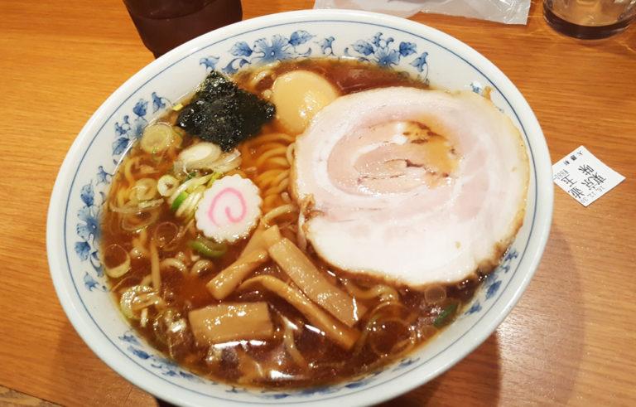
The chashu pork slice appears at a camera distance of 31 centimeters.
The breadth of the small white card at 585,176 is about 2 centimeters.
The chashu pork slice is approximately 10 centimeters in width.
